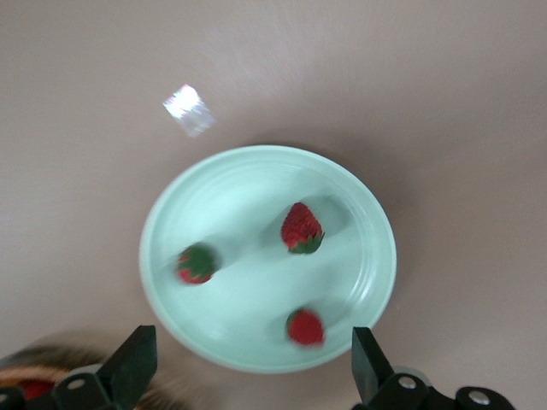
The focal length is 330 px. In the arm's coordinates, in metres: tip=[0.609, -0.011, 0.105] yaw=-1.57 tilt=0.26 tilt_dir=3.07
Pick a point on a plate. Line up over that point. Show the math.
Plate: pixel (268, 255)
Spot straight below the gripper: (265, 237)
Error right in the picture ~ 0.002 m
Error up in the picture ~ -0.017 m
Picture right, in the arm's axes = (cos(yaw), sin(yaw)) = (cos(-1.57), sin(-1.57)) = (0.001, -1.000)
Picture up, in the arm's axes = (-sin(yaw), cos(yaw)) = (1.000, 0.001)
Move = error right * picture right + error up * picture up = 0.002 * (0.001, -1.000) + (-0.017) * (1.000, 0.001) = (-0.017, -0.002) m
Target = tip + move = (0.609, -0.011) + (-0.017, -0.002) = (0.592, -0.013) m
Length of the move = sqrt((-0.017)**2 + (-0.002)**2) = 0.017 m
Already lined up (within 0.02 m)? 0.017 < 0.02, so yes
